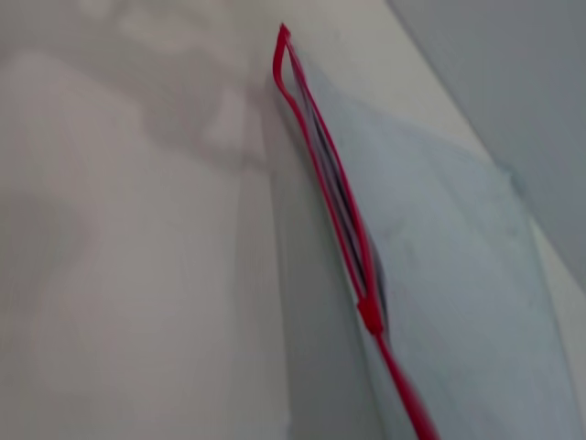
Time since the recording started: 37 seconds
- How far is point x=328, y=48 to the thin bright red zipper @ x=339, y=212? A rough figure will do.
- Roughly 6 inches
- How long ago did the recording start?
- 37 seconds ago
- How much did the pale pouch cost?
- The photo doesn't show what the pouch cost, so I can't tell.
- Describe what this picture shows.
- A blurry close-up shows a pale bluish-grey pouch with a partly open red zipper, lying on a light surface with soft shadows.
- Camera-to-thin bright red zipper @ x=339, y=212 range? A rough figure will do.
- Roughly 13 inches
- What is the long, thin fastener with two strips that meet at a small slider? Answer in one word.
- Zipper
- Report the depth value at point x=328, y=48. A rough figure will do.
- Roughly 17 inches
